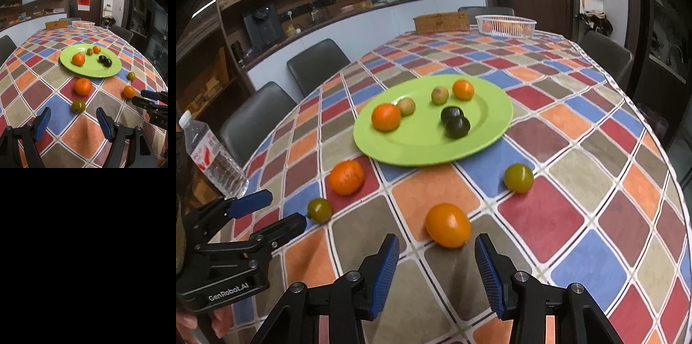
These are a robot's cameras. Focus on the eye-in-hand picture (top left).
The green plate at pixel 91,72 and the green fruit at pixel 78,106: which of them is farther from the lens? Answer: That would be the green plate.
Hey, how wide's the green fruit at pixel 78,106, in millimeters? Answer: I'd say 28 millimeters.
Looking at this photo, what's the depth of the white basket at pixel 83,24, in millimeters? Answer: The depth is 616 millimeters.
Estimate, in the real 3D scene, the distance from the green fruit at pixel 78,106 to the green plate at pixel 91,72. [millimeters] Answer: Best guess: 107 millimeters.
